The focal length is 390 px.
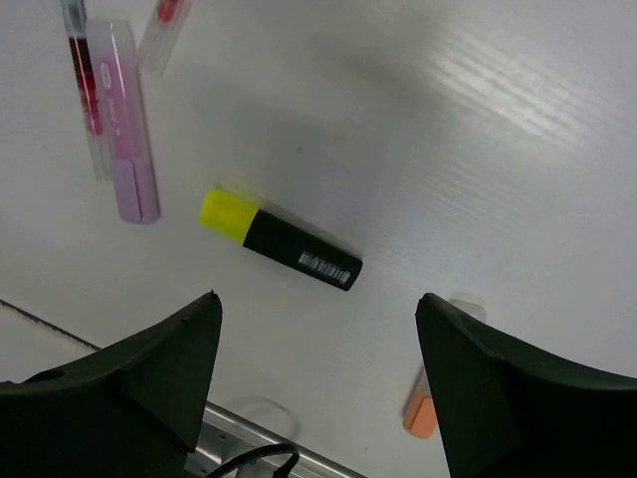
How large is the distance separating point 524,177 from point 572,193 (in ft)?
0.091

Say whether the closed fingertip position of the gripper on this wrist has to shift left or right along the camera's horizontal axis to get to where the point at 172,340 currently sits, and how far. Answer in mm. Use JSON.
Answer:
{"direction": "left", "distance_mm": 37}

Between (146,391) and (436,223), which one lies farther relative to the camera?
(436,223)

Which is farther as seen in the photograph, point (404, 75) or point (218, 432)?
point (218, 432)

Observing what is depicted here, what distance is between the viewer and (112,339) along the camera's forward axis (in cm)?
32.5

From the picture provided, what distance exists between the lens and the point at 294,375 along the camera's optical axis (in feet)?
1.006

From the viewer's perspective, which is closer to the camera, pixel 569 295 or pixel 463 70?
pixel 463 70

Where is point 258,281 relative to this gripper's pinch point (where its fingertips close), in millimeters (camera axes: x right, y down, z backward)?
(-44, 5, -124)

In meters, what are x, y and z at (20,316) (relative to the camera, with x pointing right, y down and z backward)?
(-0.260, 0.062, -0.329)

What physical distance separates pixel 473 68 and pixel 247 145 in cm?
12.9

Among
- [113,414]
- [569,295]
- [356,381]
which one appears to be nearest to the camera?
[113,414]

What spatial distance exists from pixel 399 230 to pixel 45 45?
0.768 feet

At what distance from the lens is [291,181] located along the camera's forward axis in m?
0.236

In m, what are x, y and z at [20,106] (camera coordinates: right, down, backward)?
(-0.193, -0.087, -0.245)

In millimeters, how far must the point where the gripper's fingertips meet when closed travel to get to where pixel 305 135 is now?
111

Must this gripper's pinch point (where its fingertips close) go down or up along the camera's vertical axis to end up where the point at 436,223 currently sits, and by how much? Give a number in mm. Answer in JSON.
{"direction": "up", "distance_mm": 33}

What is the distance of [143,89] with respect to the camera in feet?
0.743

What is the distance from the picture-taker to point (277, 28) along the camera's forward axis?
200 mm

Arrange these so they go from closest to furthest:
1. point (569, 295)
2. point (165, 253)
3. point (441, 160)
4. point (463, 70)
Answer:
point (463, 70) → point (441, 160) → point (569, 295) → point (165, 253)

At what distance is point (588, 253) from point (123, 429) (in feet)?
0.797

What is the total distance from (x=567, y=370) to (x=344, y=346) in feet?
0.714

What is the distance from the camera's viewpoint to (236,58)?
0.210m

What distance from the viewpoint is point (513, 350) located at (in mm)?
89

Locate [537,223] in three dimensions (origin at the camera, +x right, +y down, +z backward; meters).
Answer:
(0.120, -0.011, -0.221)

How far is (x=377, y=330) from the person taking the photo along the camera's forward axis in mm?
273

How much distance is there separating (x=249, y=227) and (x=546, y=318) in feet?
0.640

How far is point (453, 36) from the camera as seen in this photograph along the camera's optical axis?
7.41 inches
